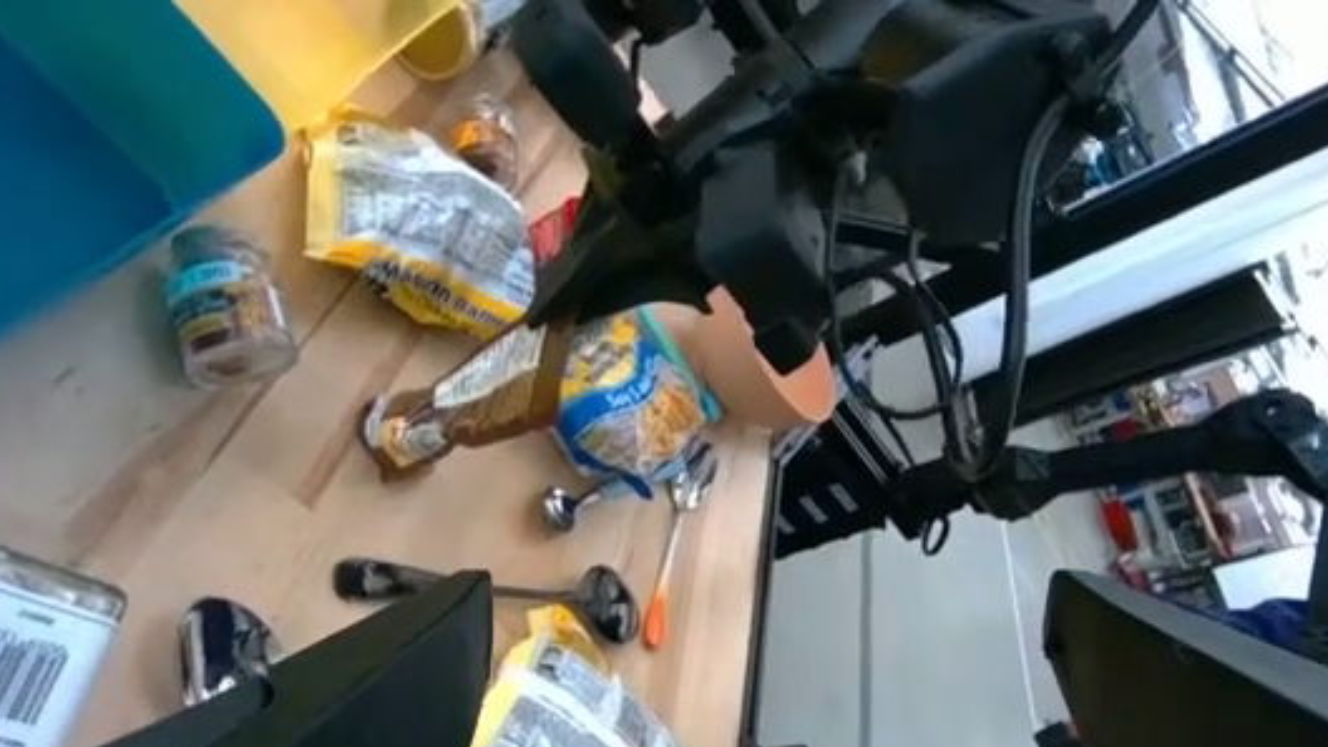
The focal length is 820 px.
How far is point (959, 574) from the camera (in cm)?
347.0
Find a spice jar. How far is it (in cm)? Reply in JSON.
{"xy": [222, 298], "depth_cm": 31.2}
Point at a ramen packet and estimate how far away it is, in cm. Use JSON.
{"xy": [418, 222], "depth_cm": 40.3}
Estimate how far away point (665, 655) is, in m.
0.512
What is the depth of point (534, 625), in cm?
42.3
